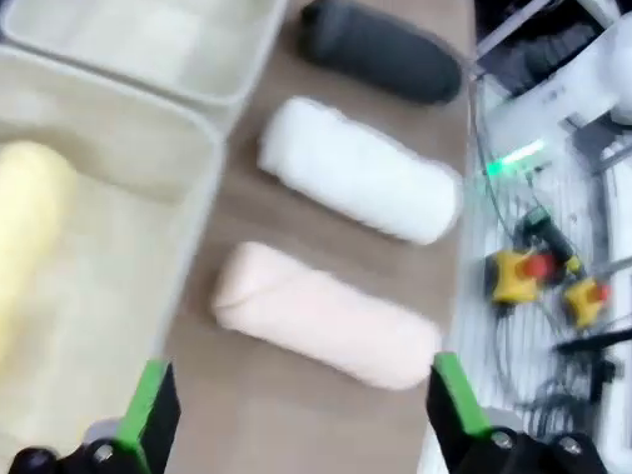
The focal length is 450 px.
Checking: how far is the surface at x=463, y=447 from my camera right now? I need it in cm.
10.2 centimetres
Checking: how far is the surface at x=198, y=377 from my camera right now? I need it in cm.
37.5 centimetres
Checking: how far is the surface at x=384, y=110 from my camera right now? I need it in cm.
55.3 centimetres
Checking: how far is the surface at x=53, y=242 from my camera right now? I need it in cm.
31.0 centimetres
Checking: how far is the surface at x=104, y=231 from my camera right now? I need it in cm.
37.1 centimetres
